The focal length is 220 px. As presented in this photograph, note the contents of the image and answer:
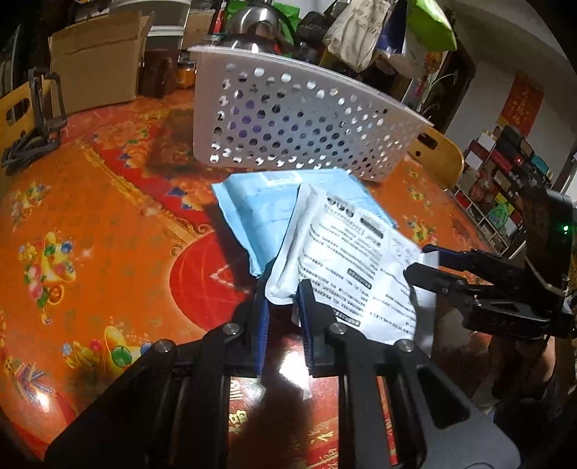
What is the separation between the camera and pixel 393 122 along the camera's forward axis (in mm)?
208

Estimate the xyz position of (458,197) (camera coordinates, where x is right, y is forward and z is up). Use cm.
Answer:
(220.9, 210.9, 38.2)

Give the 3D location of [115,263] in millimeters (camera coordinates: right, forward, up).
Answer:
(-119, 123, -25)

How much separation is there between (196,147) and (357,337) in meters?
0.208

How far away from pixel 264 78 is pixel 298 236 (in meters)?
0.128

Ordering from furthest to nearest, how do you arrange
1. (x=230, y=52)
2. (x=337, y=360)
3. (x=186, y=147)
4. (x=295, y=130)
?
(x=186, y=147) > (x=295, y=130) > (x=230, y=52) > (x=337, y=360)

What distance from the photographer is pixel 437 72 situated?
1512 millimetres

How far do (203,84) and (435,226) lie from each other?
1.166ft

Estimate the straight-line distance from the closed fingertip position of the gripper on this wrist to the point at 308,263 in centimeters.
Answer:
2.1

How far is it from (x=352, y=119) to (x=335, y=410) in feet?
0.811

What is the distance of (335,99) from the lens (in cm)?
17.4

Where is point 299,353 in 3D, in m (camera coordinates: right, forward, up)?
(0.011, 0.122, -0.078)

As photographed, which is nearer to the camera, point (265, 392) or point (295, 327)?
point (265, 392)

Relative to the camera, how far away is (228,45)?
35.0 centimetres

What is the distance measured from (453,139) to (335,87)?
3.367m

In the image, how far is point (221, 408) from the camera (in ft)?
0.138

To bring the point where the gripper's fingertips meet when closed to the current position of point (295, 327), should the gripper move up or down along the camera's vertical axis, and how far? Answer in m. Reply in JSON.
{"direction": "down", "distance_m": 0.030}

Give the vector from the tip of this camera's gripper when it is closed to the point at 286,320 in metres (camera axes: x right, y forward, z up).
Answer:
(0.003, 0.005, -0.025)

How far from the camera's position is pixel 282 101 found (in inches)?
6.66

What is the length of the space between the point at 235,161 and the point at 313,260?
13.6 centimetres

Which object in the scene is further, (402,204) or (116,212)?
(402,204)

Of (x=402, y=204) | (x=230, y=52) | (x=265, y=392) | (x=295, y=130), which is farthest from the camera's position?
(x=402, y=204)

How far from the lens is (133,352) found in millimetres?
91

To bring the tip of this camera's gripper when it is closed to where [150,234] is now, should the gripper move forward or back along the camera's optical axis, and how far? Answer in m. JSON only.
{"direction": "forward", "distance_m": 0.019}

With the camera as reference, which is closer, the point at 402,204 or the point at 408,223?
the point at 408,223

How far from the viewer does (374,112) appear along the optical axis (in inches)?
7.73

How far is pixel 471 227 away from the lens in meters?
0.351
